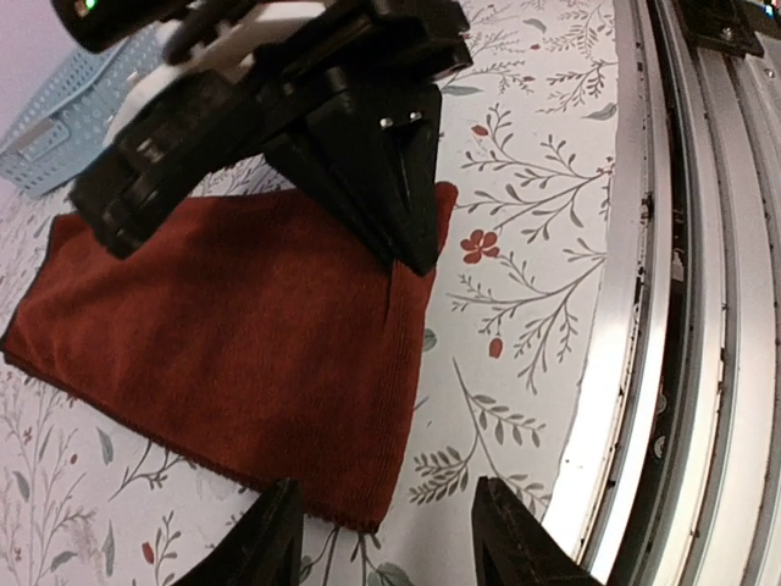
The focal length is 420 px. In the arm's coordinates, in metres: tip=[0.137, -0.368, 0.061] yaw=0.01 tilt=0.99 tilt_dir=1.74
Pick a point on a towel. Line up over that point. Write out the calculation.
Towel: at (253, 342)
Spot straight below the gripper: (422, 500)
Gap right in the picture ≈ -0.076 m
Gap up in the picture ≈ 0.069 m
Picture right, in the arm's axes = (cos(yaw), sin(yaw)) = (cos(0.01), sin(0.01)) = (1.000, 0.010)
Picture up, in the arm's axes = (-sin(yaw), cos(yaw)) = (-0.010, 1.000)
Move = gap right × picture right + gap up × picture up = -0.076 × (1.000, 0.010) + 0.069 × (-0.010, 1.000) = (-0.077, 0.068) m
Goal = tip + move = (0.137, -0.368) + (-0.077, 0.068) = (0.060, -0.300) m
Distance to move = √((-0.077)² + 0.068²) = 0.103 m
Lined up before moving (within 0.02 m)? 0.103 ≥ 0.02, so no
